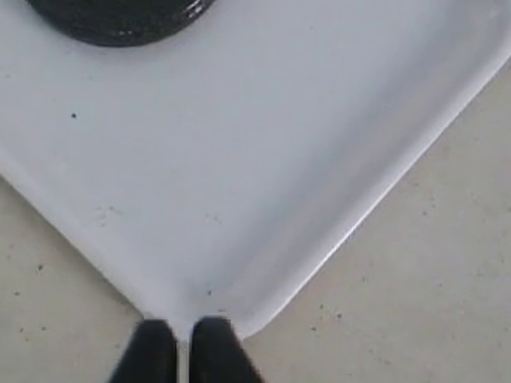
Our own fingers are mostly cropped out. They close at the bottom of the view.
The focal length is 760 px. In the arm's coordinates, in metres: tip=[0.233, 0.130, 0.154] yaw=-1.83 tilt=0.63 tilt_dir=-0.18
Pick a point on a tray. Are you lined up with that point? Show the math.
Tray: pixel (209, 160)
Going straight down, the gripper lands at: (207, 379)
Gap right in the image ~ 0.001 m
Gap up in the image ~ 0.083 m
Image right, in the arm's axes = (cos(yaw), sin(yaw)) = (cos(-1.83), sin(-1.83)) = (-0.256, -0.967)
Image up, in the arm's axes = (-sin(yaw), cos(yaw)) = (0.967, -0.256)
Move = gap right * image right + gap up * image up = 0.001 * (-0.256, -0.967) + 0.083 * (0.967, -0.256) = (0.080, -0.022) m
Goal = tip + move = (0.233, 0.130) + (0.080, -0.022) = (0.313, 0.108) m
Length of the move = sqrt(0.080**2 + (-0.022)**2) = 0.083 m
Lined up (within 0.02 m)? 0.083 >= 0.02, so no
